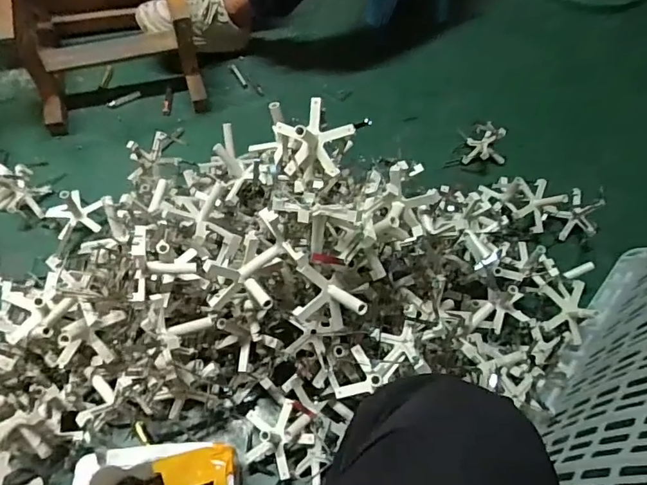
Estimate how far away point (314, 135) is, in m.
0.631
